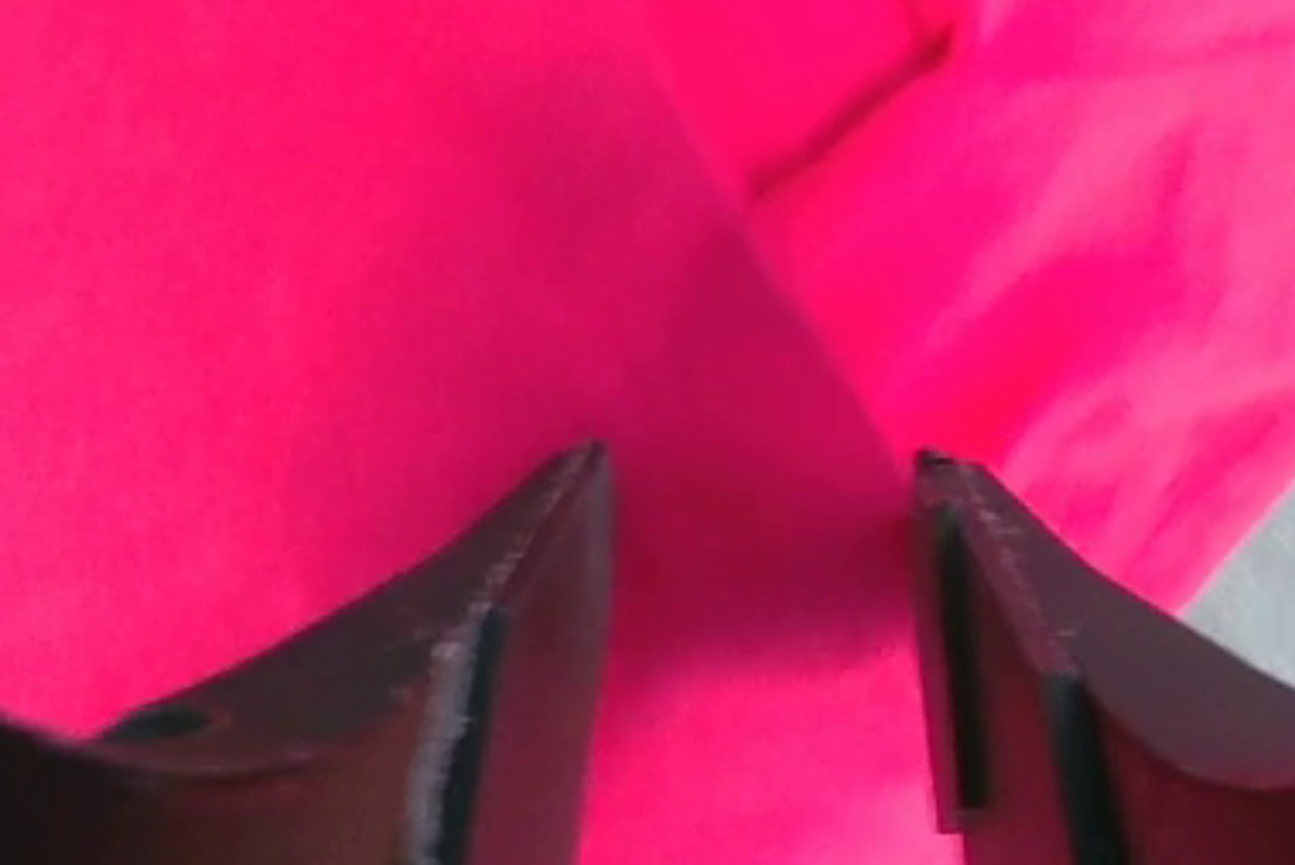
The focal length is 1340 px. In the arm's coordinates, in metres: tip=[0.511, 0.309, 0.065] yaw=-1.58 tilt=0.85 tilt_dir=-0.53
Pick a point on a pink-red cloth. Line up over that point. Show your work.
Pink-red cloth: at (767, 1)
Spot straight below the gripper: (693, 449)
Gap right in the image ~ 0.014 m
Gap up in the image ~ 0.055 m
Image right, in the arm's axes = (cos(yaw), sin(yaw)) = (cos(-1.58), sin(-1.58)) = (-0.009, -1.000)
Image up, in the arm's axes = (-sin(yaw), cos(yaw)) = (1.000, -0.009)
Move = gap right * image right + gap up * image up = 0.014 * (-0.009, -1.000) + 0.055 * (1.000, -0.009) = (0.055, -0.014) m
Target = tip + move = (0.511, 0.309) + (0.055, -0.014) = (0.566, 0.295) m
Length of the move = sqrt(0.055**2 + (-0.014)**2) = 0.057 m
Already lined up (within 0.02 m)? 0.057 >= 0.02, so no
